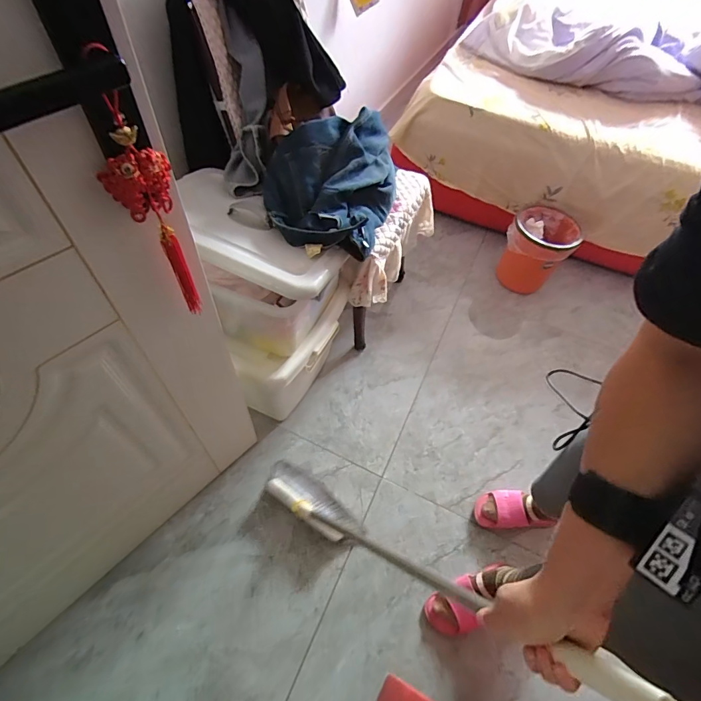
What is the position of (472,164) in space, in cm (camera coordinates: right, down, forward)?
(46.7, -71.5, 151.2)

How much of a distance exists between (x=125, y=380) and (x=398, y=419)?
79.5 cm

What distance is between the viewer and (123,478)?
767 millimetres

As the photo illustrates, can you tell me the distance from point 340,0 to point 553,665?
1856 mm

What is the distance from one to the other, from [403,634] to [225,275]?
889 mm

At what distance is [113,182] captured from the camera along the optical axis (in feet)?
1.272

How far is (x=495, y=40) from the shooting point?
1.629 metres

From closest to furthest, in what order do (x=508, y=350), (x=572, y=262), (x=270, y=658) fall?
(x=270, y=658) → (x=508, y=350) → (x=572, y=262)

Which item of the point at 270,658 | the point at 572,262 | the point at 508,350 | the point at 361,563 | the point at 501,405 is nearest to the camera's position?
the point at 270,658

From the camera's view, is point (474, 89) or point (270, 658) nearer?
point (270, 658)

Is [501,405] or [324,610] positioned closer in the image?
[324,610]

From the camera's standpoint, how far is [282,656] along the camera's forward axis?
2.824ft

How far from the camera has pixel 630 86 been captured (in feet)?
4.814

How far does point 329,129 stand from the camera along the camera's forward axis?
859 mm

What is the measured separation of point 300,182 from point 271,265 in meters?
0.213

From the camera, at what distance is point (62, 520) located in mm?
710

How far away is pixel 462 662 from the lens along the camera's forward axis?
874mm

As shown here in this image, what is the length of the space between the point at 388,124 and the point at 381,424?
6.212ft

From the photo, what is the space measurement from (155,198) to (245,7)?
2.384ft

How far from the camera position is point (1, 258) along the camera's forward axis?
37.6cm

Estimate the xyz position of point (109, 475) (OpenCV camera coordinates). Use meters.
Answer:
(-0.447, 0.232, 0.731)

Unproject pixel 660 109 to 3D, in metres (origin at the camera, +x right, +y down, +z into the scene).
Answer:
(1.157, -0.901, 1.471)

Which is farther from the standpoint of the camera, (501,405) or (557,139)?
(557,139)
